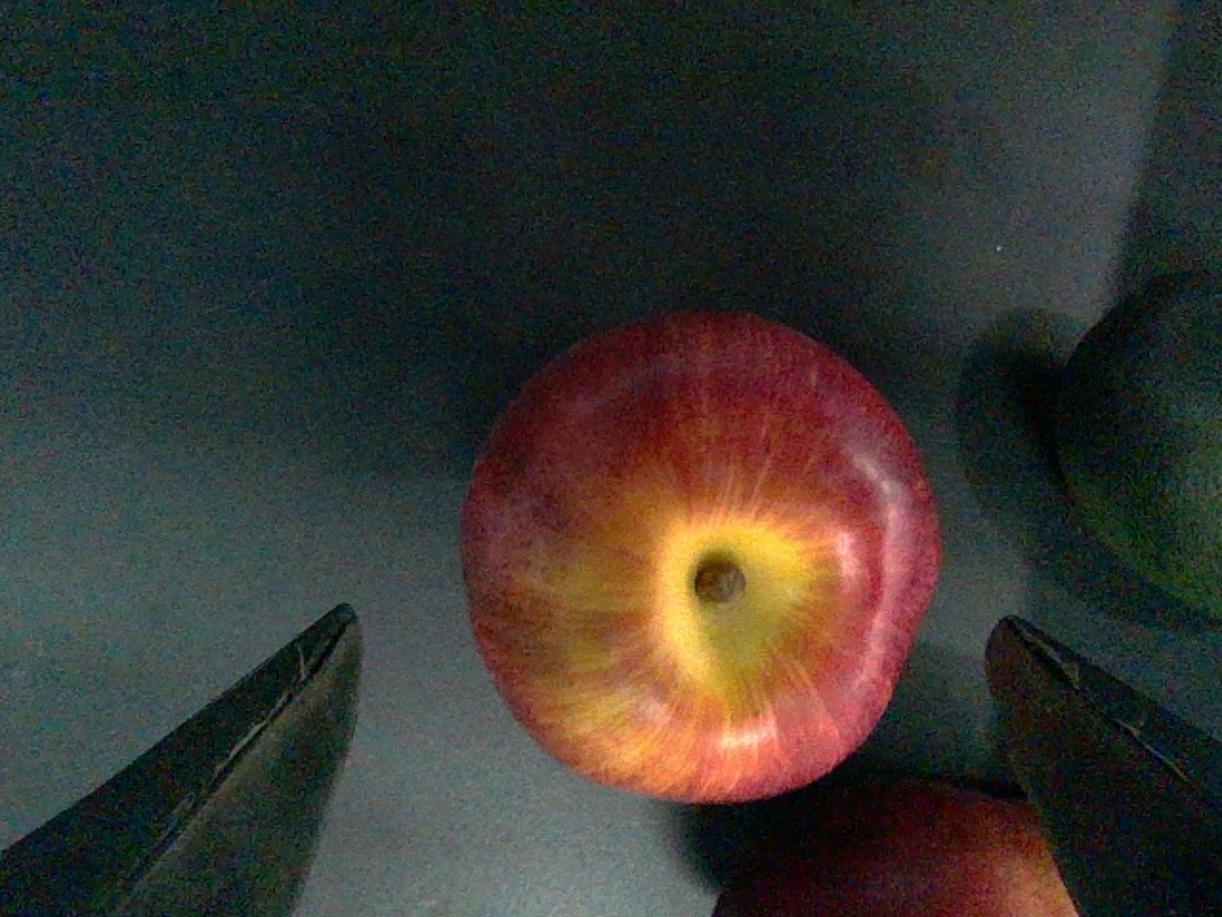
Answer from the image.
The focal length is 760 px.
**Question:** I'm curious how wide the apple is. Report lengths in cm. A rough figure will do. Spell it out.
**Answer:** Seven centimetres

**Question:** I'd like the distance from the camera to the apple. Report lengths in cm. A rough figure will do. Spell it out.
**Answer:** Ten centimetres

